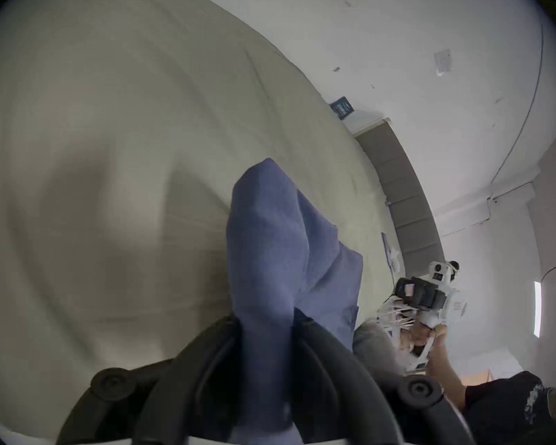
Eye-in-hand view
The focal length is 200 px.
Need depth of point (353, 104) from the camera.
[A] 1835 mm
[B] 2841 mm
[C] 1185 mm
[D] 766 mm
C
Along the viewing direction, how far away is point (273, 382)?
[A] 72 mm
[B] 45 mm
A
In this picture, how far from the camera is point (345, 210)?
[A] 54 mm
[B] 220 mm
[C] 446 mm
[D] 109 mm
C
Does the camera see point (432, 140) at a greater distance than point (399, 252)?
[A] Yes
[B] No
A
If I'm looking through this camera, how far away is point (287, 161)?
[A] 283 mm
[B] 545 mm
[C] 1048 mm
A
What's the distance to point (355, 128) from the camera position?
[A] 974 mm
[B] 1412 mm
B
